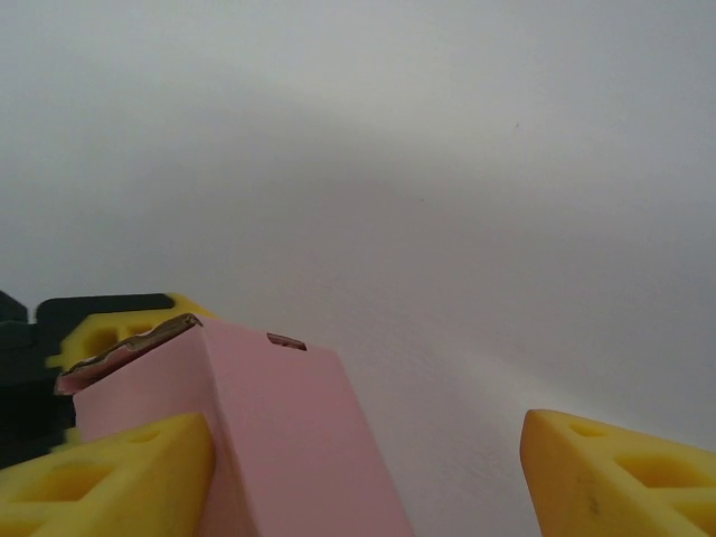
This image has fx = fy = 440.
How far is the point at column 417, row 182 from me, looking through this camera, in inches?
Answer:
7.7 in
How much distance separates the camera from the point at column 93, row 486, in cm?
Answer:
7.2 cm
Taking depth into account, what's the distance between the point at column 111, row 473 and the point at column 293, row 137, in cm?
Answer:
18.0 cm
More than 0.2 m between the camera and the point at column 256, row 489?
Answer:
no
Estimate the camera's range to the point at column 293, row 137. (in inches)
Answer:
8.7 in
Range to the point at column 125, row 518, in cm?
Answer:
6.2 cm
